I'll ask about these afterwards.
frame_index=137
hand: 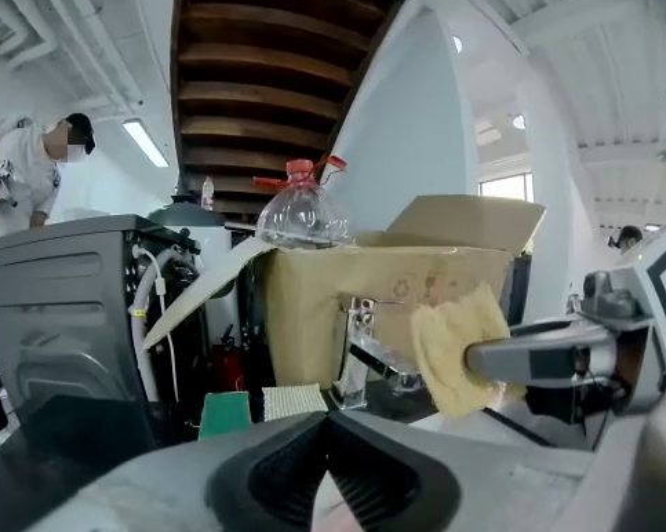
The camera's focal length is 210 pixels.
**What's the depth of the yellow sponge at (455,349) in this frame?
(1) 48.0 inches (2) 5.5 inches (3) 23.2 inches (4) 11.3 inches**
(2) 5.5 inches

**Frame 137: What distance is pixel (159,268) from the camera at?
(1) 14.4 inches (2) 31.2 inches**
(1) 14.4 inches

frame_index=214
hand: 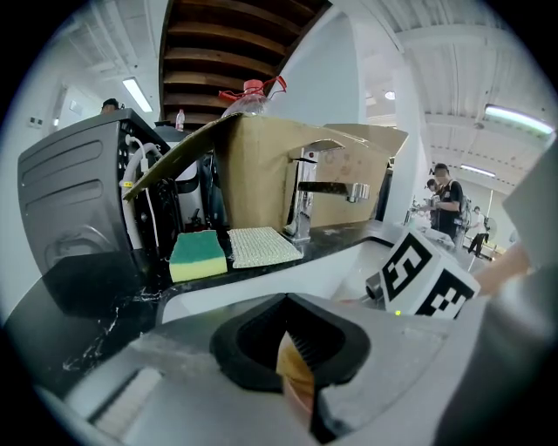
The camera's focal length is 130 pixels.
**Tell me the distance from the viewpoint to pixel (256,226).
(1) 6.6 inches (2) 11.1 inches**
(2) 11.1 inches

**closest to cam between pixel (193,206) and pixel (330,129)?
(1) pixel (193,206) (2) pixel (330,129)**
(2) pixel (330,129)

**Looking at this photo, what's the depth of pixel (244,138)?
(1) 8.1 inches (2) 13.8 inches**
(1) 8.1 inches

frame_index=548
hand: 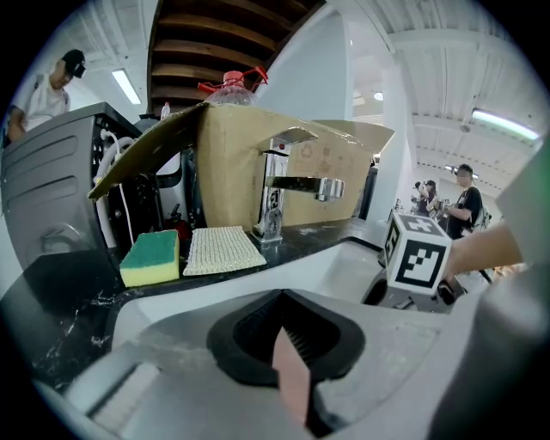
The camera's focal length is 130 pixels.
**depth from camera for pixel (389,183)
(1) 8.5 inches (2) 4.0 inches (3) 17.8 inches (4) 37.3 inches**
(4) 37.3 inches

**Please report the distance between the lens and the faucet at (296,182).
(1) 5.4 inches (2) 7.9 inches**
(1) 5.4 inches

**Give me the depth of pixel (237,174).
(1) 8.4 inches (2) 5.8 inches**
(1) 8.4 inches

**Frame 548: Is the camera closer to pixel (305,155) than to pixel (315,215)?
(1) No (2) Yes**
(2) Yes

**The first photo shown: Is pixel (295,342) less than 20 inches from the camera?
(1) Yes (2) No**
(1) Yes

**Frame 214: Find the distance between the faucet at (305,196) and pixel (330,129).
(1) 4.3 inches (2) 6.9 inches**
(2) 6.9 inches

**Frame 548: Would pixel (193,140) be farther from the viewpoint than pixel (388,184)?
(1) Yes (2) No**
(2) No

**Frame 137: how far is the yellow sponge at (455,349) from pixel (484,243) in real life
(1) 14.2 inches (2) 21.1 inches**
(2) 21.1 inches

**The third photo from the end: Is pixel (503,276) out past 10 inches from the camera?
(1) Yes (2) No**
(1) Yes

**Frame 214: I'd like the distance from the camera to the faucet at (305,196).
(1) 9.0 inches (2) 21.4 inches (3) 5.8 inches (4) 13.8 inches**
(1) 9.0 inches

